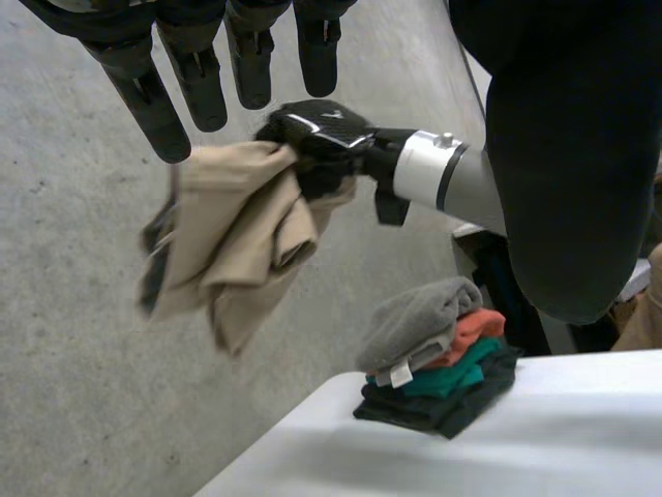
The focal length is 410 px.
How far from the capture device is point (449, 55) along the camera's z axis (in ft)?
7.426

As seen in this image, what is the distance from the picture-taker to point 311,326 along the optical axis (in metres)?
1.012

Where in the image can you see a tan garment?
[237,237]

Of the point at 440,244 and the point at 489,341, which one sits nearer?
the point at 489,341

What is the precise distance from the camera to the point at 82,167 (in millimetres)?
686

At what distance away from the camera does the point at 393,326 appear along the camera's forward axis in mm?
639

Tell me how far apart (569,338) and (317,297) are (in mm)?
1195

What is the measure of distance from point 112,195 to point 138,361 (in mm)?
294

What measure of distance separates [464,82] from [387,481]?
2357mm

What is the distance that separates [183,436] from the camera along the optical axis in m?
0.708

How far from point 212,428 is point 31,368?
0.318 m

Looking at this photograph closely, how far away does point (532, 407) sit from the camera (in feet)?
1.907

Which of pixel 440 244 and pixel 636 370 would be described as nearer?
pixel 636 370

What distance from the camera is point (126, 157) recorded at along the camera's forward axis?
2.461 feet

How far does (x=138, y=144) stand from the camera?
2.533ft

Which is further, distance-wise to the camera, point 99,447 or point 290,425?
point 290,425

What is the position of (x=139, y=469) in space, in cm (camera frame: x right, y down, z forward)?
(-30.9, 34.8, 64.4)

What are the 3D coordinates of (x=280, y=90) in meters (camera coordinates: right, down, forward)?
(-0.144, -0.453, 1.137)
